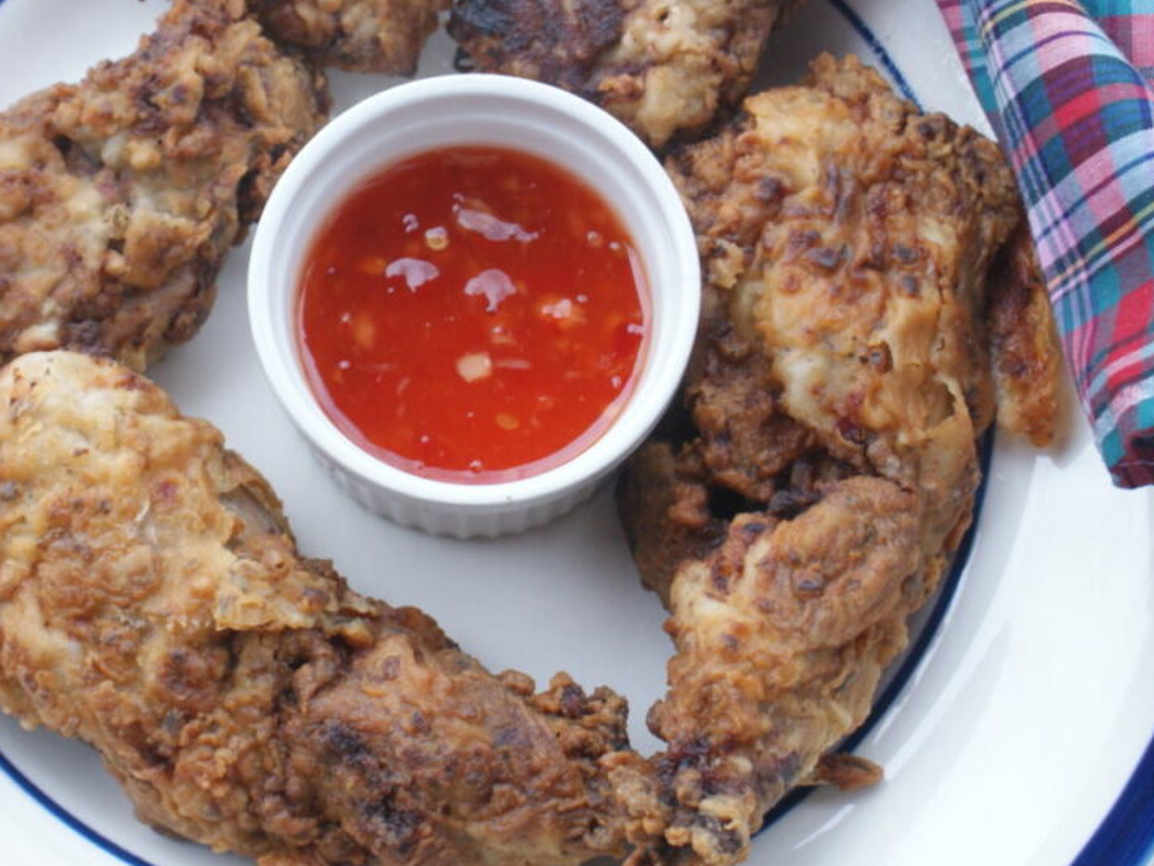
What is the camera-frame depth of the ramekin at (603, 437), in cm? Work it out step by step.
Edges: (472, 75), (472, 537)
Actual span across the view: about 7.3 cm
Apparent span = 537 - 75 = 462 px
Focal length: about 3590 px
Depth = focal length * actual span / apparent span = 3590 * 7.3 / 462 = 56.7 cm
